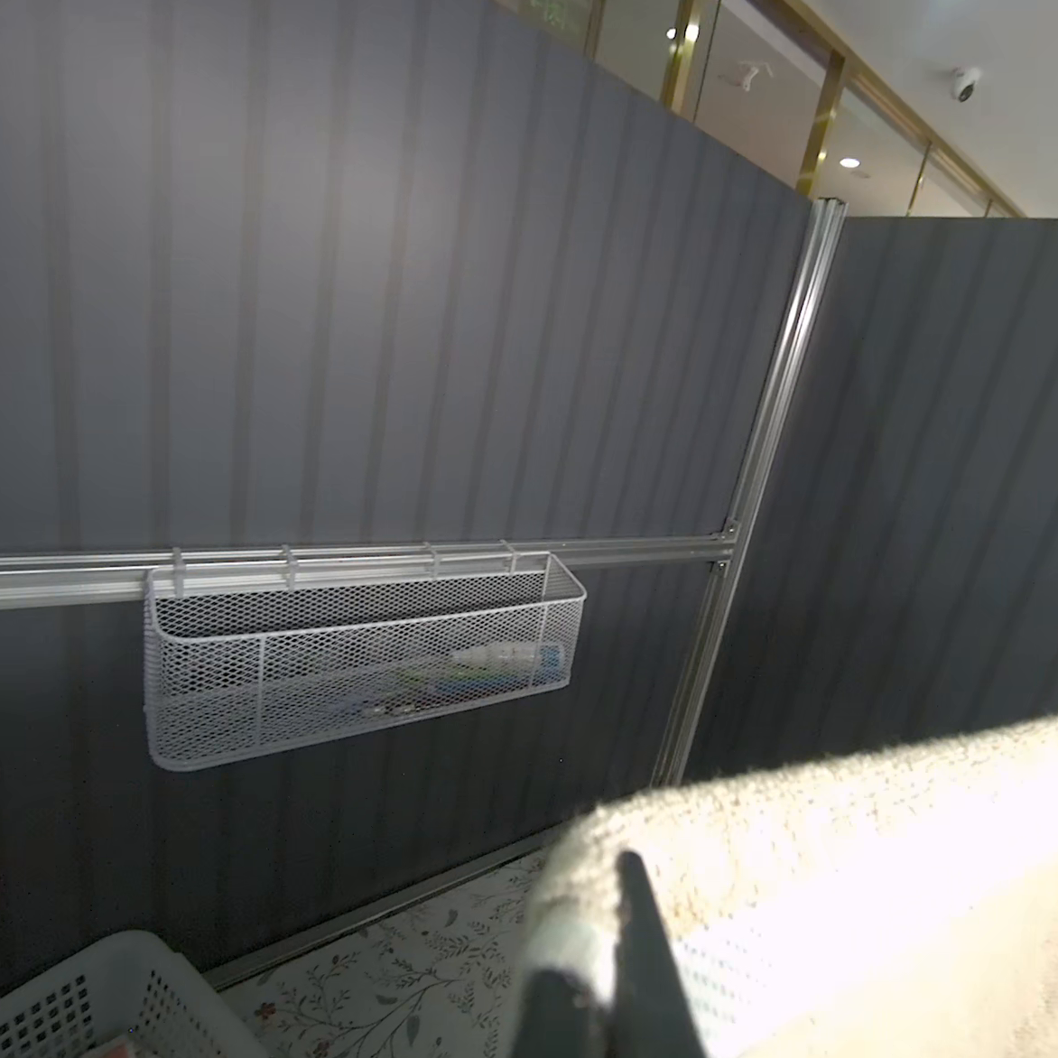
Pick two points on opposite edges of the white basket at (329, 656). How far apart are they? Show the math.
True size ≈ 39.9 cm
Edges: (145, 670), (576, 640)
Apparent size = √((576 − 145)² + (670 − 640)²) = 432 px
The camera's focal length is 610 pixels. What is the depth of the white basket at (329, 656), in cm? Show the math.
Distance from the camera = focal length × true size ÷ apparent size = 610 × 39.9 ÷ 432 = 56.3 cm
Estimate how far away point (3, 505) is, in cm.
44.2
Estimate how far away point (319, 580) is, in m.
0.59
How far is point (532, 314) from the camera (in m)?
0.65
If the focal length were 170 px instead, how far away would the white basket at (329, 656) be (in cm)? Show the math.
Distance from the camera = focal length × true size ÷ apparent size = 170 × 39.9 ÷ 432 = 15.7 cm
